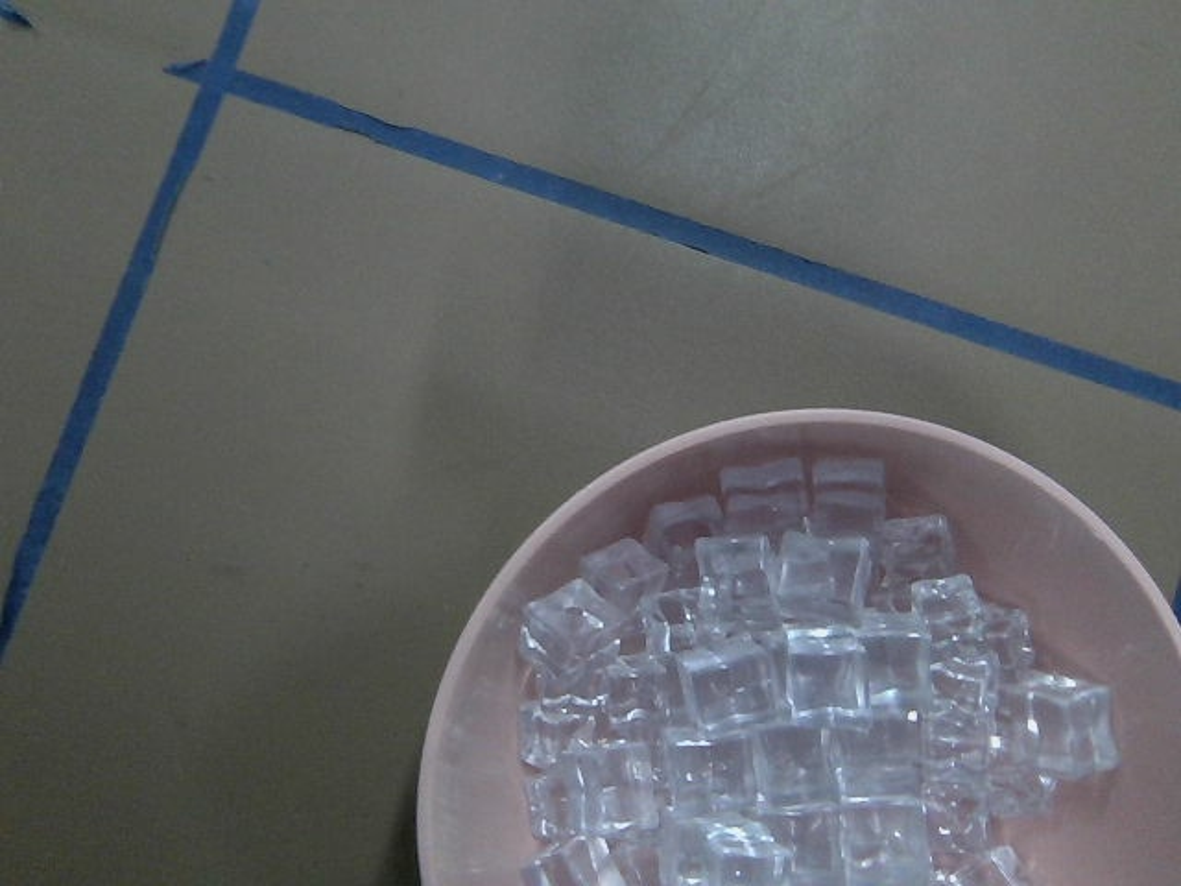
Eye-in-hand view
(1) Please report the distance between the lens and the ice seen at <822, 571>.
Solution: 248 mm
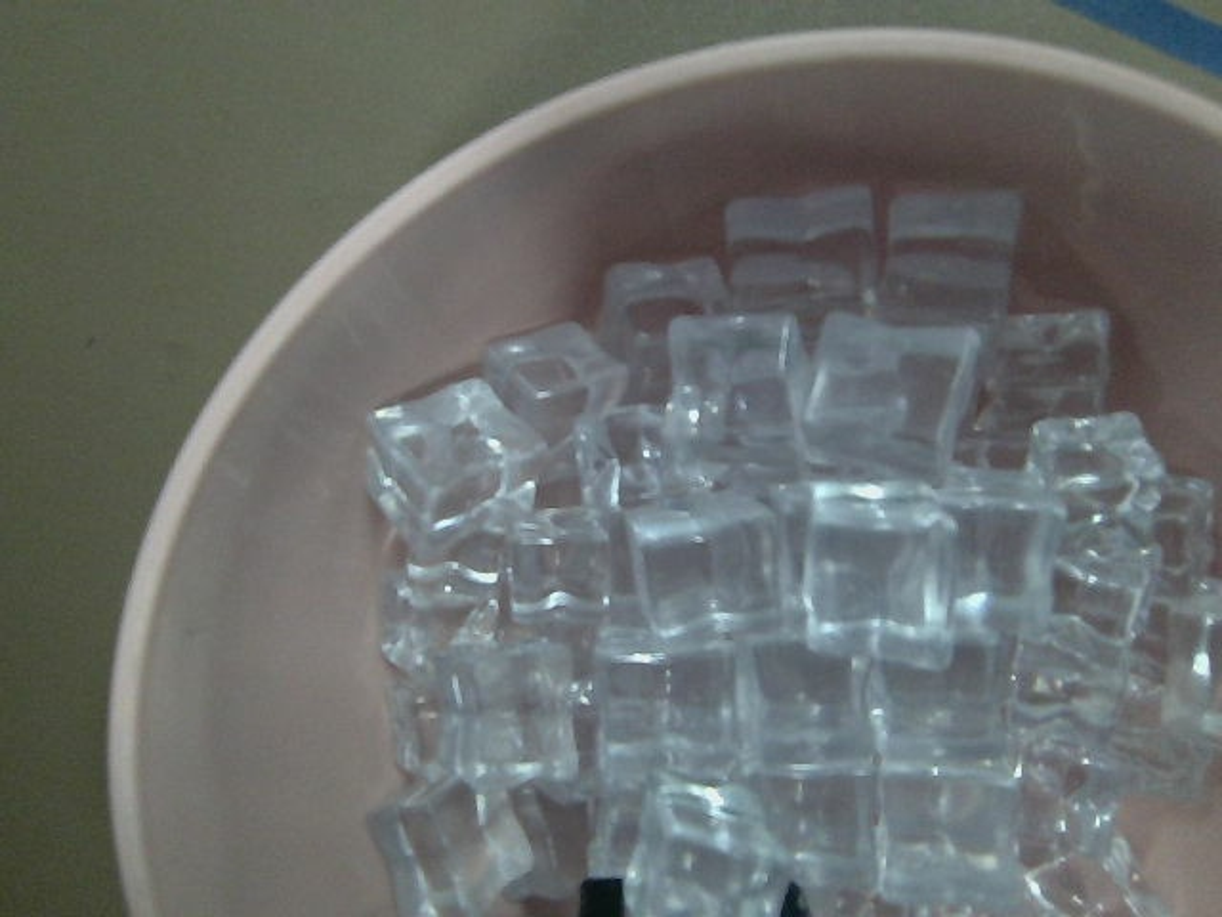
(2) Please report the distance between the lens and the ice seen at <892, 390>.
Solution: 145 mm
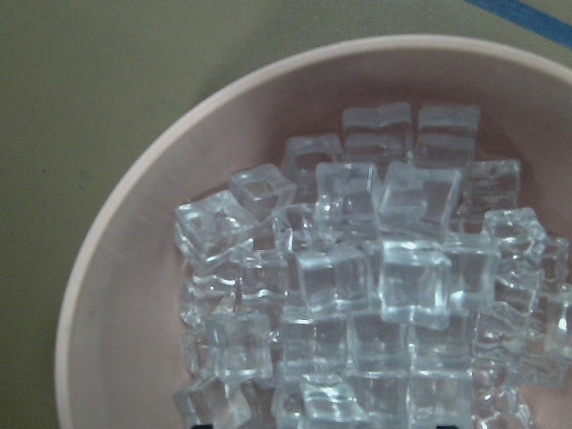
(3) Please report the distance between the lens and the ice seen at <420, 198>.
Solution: 145 mm
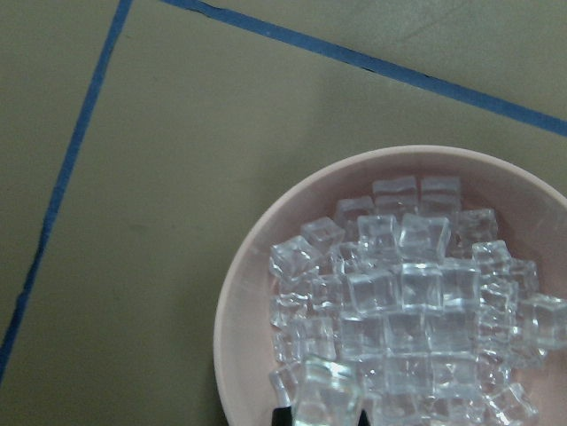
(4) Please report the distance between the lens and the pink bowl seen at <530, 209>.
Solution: 211 mm
